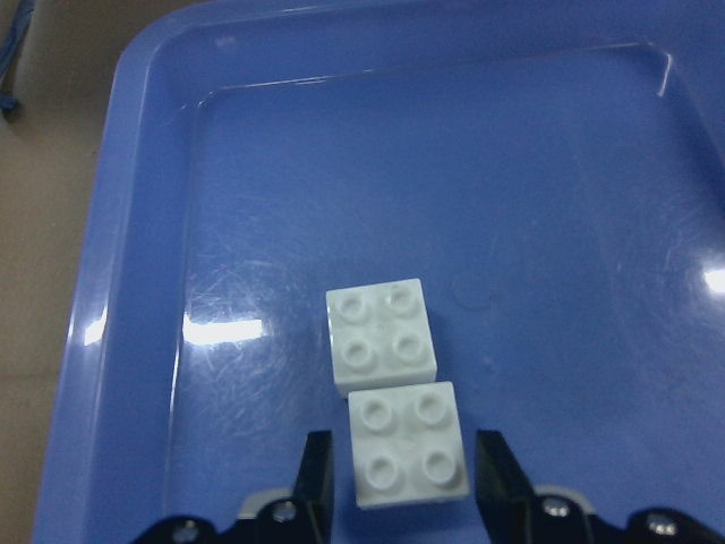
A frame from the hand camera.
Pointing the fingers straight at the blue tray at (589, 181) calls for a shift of 3 inches right and 3 inches up.
